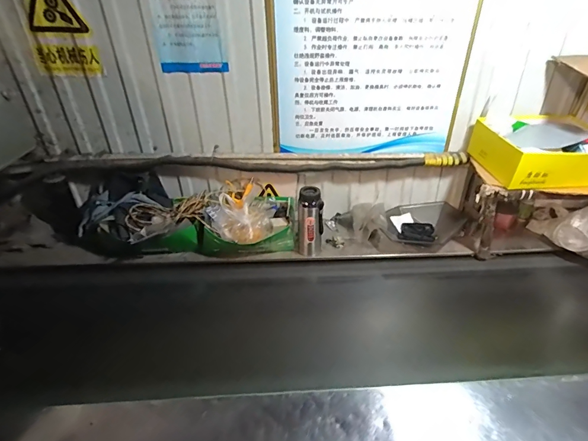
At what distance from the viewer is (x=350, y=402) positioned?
77.1 cm

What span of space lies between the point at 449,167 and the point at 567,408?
829mm

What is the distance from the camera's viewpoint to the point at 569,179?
104.6cm

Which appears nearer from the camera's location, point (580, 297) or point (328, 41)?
point (328, 41)

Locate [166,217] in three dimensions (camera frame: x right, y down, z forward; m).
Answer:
(-0.499, -0.013, 1.444)

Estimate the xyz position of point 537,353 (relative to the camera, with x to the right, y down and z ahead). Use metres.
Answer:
(0.844, 0.460, 1.208)

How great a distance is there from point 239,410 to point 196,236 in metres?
0.744

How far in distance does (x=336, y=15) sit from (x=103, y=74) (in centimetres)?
123.4

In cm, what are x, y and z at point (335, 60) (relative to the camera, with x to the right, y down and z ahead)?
(13.1, -49.6, 111.5)

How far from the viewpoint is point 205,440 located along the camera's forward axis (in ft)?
2.332

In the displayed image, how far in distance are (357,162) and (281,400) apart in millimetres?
838

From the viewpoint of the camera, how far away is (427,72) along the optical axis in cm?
112.1

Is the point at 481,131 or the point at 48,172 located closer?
the point at 481,131

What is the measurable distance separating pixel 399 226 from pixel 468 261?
0.272m

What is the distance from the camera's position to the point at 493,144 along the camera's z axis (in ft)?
3.714

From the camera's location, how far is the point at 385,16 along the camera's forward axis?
102.0 cm

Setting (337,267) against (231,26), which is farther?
(337,267)

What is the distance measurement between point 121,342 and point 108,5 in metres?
1.073

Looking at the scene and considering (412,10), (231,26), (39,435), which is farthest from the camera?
(231,26)

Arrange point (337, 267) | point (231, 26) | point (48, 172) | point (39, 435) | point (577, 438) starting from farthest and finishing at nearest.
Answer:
point (48, 172)
point (337, 267)
point (231, 26)
point (39, 435)
point (577, 438)

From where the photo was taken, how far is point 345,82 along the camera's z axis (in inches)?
45.46

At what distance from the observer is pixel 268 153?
1.336 m

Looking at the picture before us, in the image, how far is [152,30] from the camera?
1.186 metres
